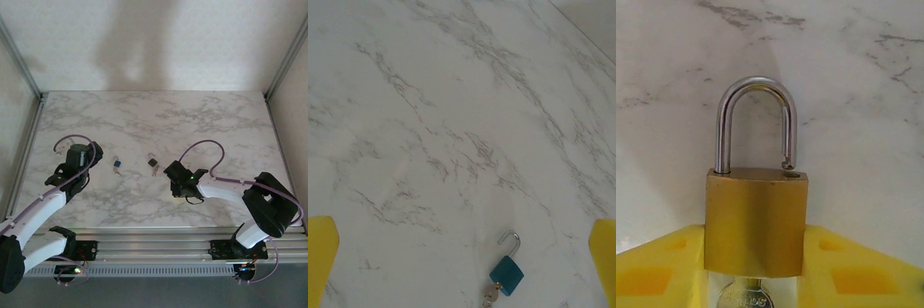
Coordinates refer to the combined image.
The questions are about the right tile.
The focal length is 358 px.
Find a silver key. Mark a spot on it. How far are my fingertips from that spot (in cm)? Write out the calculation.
Where the fingertips would meet: at (751, 246), depth ≈ 9.3 cm
Silver key: at (745, 306), depth ≈ 9.1 cm
Forward = object depth − fingertip depth = 9.1 − 9.3 = -0.2 cm
Right of the fingertips ≈ -0.2 cm
Down from the fingertips ≈ 1.5 cm
Straight-line distance = √(forward² + right² + down²) = √((-0.2)² + (-0.2)² + 1.5²) = 1.5 cm
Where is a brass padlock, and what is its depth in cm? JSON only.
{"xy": [754, 219], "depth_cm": 8.3}
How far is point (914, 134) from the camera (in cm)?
9.1
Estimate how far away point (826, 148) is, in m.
0.093
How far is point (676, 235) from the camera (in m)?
0.084
